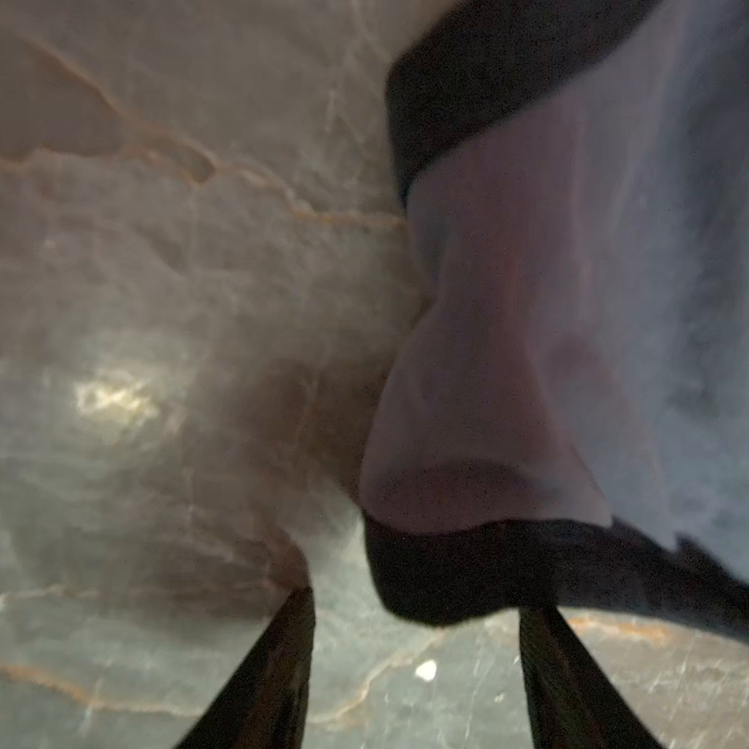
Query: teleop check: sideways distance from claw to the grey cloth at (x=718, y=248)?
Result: 63mm to the right
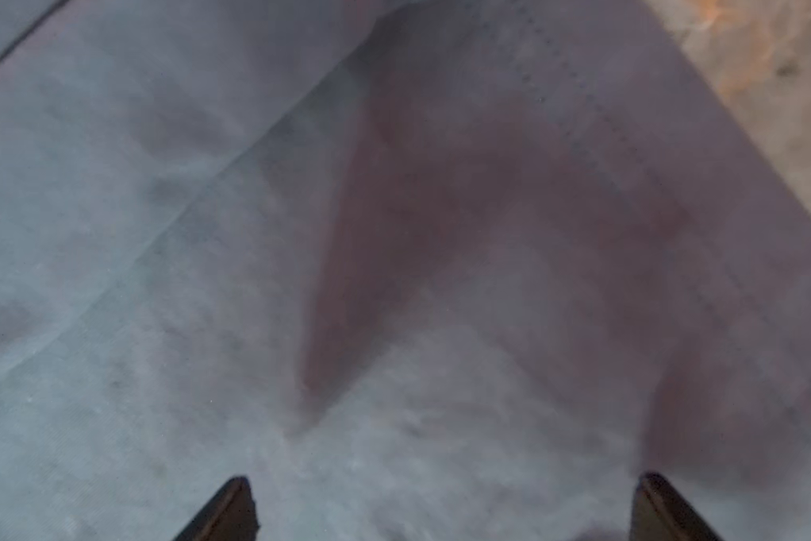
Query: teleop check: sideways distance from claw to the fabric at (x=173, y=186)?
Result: 53mm to the left
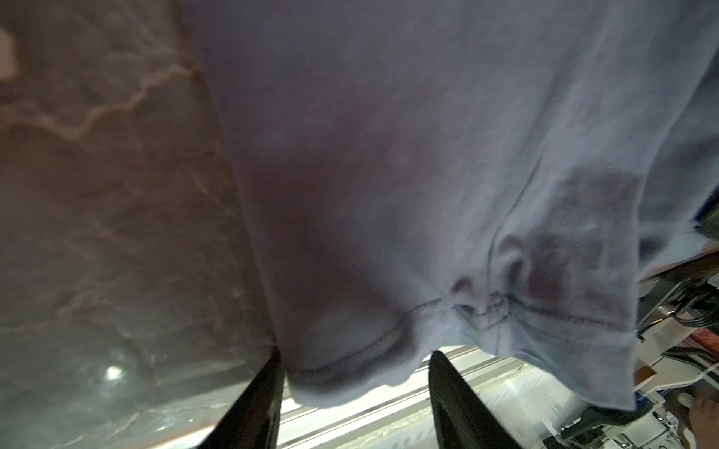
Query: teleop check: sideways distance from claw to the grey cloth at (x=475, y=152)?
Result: 30mm to the right
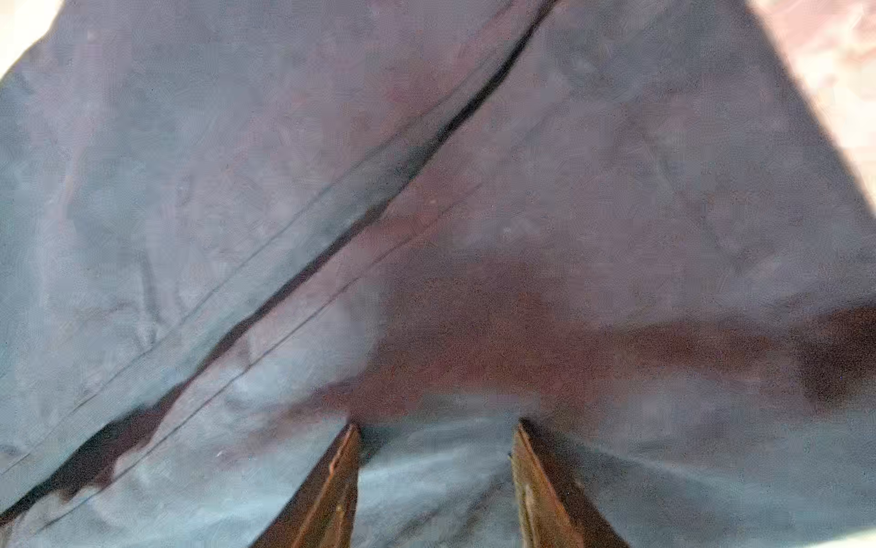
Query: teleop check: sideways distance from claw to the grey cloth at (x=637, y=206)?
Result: 56mm to the right
